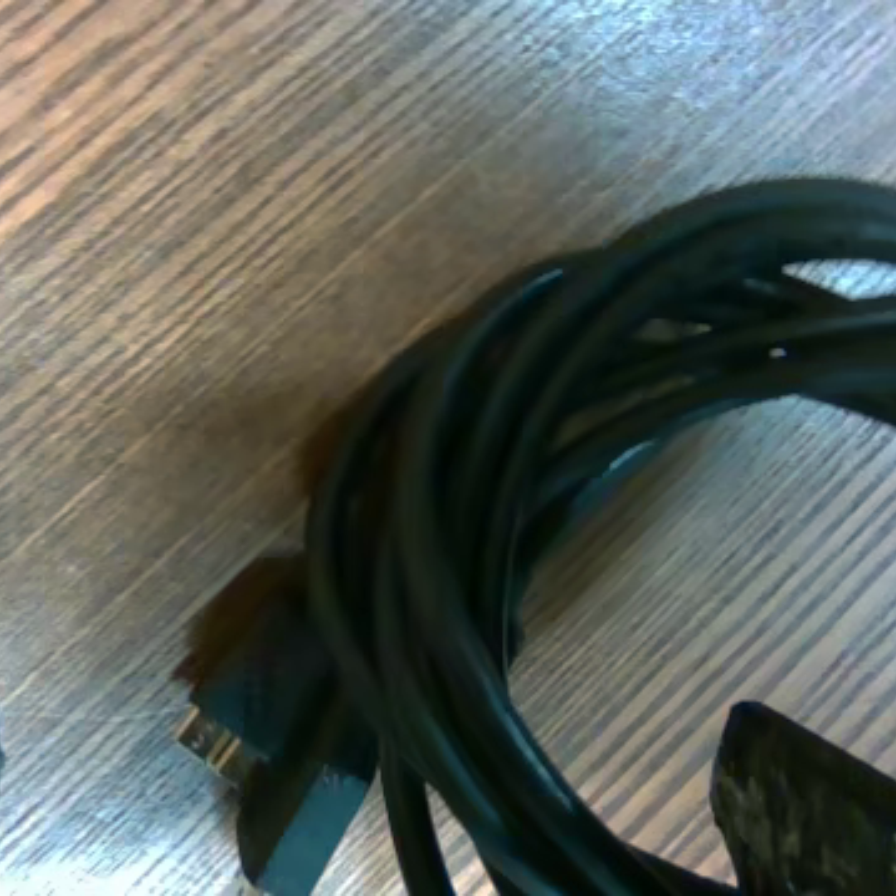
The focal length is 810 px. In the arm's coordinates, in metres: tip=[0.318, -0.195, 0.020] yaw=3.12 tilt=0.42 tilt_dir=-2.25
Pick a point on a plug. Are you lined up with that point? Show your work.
Plug: at (272, 730)
Spot straight below the gripper: (321, 672)
Gap right in the picture ≈ -0.006 m
Gap up in the picture ≈ -0.011 m
Picture right, in the arm's axes = (cos(yaw), sin(yaw)) = (cos(3.12), sin(3.12)) = (-1.000, 0.022)
Picture up, in the arm's axes = (-sin(yaw), cos(yaw)) = (-0.022, -1.000)
Move = gap right · picture right + gap up · picture up = -0.006 · (-1.000, 0.022) + (-0.011) · (-0.022, -1.000) = (0.006, 0.011) m
Goal = tip + move = (0.318, -0.195) + (0.006, 0.011) = (0.324, -0.184) m
Length of the move = √(0.006² + 0.011²) = 0.013 m
Lined up (within 0.02 m)? 0.013 < 0.02, so yes
